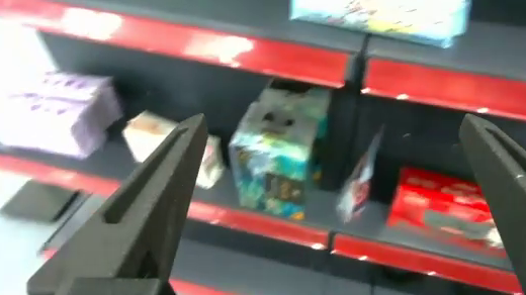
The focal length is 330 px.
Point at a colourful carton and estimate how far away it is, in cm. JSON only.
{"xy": [276, 149], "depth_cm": 55.2}
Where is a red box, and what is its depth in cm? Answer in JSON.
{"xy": [448, 203], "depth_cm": 59.6}
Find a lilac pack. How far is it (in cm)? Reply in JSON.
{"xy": [54, 112], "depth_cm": 76.5}
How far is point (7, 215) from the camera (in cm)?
124.8
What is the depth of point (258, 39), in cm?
39.3
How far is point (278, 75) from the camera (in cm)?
40.1
